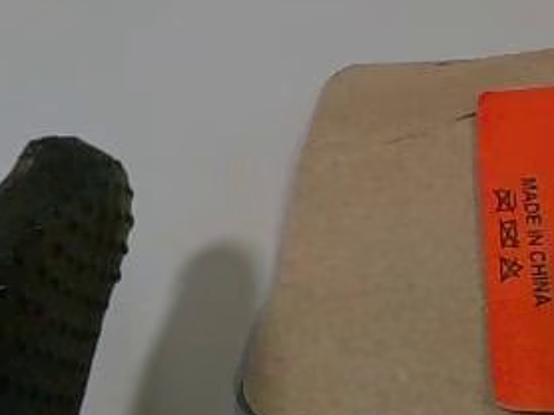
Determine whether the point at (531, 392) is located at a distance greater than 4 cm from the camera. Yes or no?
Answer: Yes
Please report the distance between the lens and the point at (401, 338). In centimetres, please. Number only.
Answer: 11
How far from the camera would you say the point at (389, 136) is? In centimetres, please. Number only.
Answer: 13
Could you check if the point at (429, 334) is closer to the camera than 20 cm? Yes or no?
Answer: Yes
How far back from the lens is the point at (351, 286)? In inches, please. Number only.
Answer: 5
